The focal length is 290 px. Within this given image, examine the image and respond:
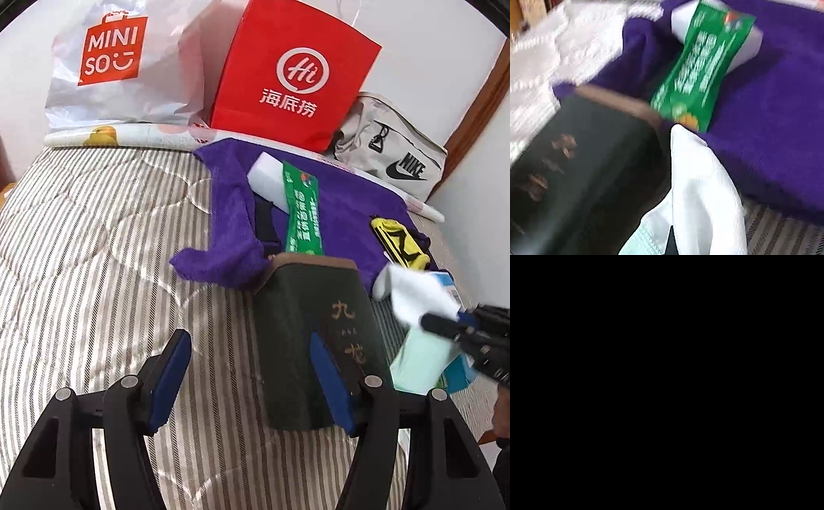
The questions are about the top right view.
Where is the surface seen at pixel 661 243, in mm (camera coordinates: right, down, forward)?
(-3, 52, 123)

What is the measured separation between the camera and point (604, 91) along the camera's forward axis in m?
0.20

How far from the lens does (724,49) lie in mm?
237

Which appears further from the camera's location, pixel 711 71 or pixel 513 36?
pixel 513 36

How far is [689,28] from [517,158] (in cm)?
17.8

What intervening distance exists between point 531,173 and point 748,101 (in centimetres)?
17.7

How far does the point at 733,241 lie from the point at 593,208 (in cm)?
8.4

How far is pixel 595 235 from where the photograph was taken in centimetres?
15.2

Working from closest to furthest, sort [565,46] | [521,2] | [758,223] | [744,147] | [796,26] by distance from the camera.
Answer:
[758,223], [744,147], [796,26], [565,46], [521,2]

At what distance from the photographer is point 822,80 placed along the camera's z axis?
0.24 metres

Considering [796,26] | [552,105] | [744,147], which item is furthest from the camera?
[552,105]

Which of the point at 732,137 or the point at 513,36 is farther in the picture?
the point at 513,36

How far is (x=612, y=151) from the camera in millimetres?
162

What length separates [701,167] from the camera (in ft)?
0.37

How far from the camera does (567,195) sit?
0.484 feet

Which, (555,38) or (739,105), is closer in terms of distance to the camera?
(739,105)

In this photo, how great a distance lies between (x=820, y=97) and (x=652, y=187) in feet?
0.53

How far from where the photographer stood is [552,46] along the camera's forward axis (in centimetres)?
39.2

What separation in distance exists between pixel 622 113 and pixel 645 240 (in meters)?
0.08

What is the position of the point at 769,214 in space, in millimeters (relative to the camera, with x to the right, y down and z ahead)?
(69, 58, 180)

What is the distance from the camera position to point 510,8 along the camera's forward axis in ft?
2.61

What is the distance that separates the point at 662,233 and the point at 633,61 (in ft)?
0.59

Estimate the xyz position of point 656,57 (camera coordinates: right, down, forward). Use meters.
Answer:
(-0.011, -0.068, 0.277)
